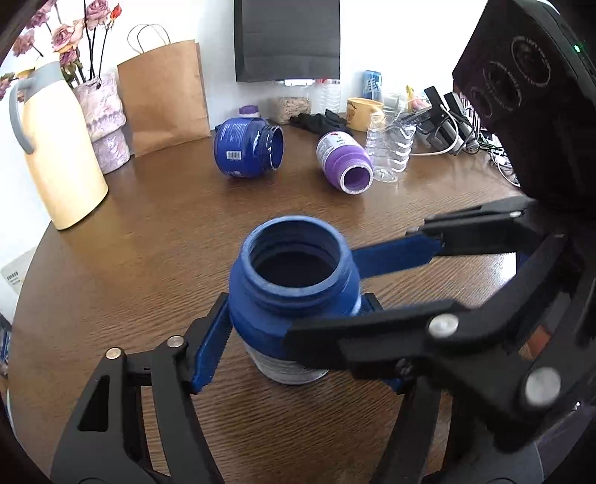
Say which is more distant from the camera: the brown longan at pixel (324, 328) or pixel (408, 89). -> not in the image
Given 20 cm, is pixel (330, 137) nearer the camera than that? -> no
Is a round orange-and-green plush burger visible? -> no
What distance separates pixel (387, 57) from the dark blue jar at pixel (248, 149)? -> about 73.4 cm
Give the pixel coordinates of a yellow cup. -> (363, 114)
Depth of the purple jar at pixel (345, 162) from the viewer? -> about 25.3 cm
